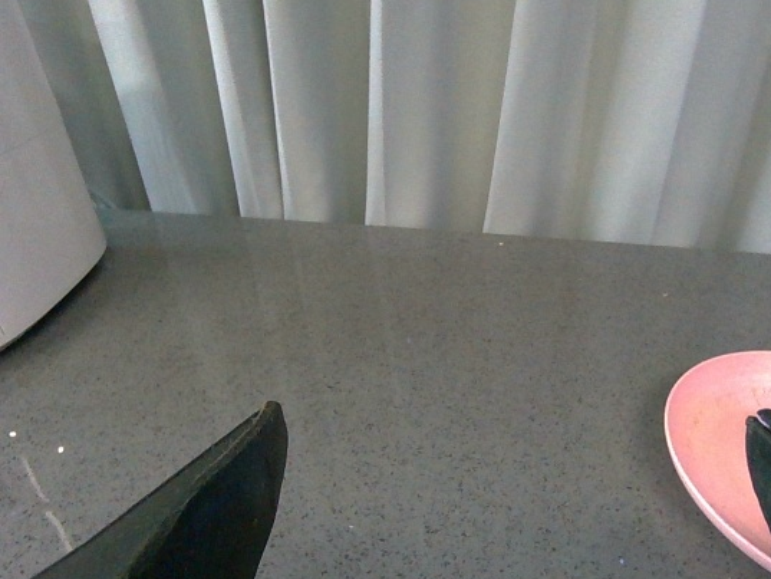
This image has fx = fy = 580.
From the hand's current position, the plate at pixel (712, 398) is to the right.
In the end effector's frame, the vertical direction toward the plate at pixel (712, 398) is down.
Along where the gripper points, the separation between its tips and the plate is 27.9 cm.
